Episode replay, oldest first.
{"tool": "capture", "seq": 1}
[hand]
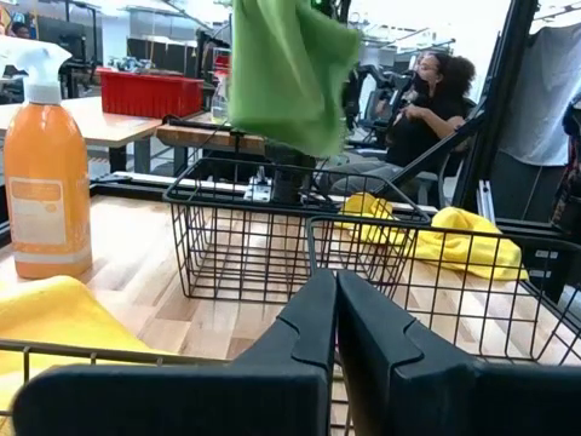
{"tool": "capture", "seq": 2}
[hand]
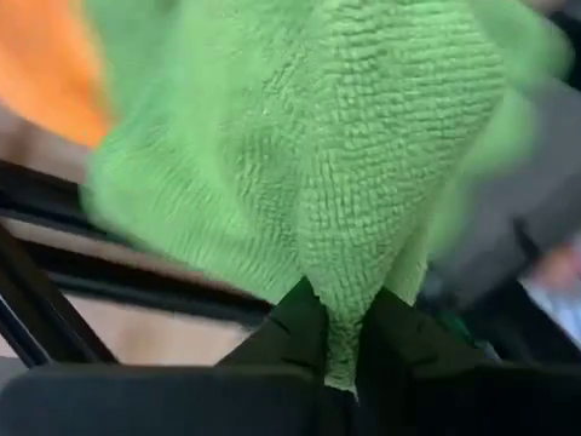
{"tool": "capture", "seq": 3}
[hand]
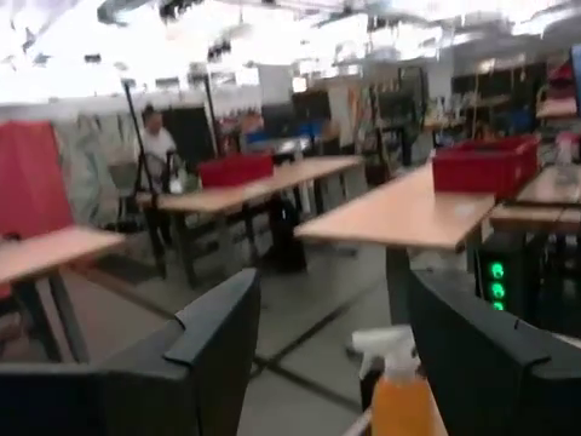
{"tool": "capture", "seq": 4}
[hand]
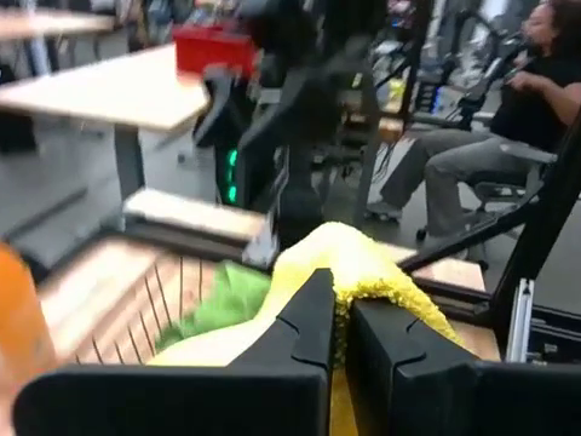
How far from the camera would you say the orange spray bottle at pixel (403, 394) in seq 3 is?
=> 46.2 cm.
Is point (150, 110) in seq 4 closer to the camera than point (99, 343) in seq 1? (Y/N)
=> N.
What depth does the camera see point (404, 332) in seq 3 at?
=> 46.3 cm.
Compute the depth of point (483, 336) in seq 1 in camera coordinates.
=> 43.9 cm.
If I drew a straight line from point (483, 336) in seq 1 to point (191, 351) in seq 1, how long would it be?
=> 32.2 cm.
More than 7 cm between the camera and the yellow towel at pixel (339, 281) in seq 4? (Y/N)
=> Y.
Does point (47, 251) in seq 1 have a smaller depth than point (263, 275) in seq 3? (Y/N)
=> Y.
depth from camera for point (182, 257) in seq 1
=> 55.2 cm.
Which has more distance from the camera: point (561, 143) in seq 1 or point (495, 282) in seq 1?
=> Point (561, 143) in seq 1.
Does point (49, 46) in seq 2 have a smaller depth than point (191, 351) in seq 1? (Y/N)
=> Y.
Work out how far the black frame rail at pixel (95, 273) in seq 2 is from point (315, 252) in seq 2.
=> 21.6 cm.
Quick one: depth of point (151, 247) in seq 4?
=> 77.5 cm.
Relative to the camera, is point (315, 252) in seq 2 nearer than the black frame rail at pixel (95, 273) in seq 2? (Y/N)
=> Y.
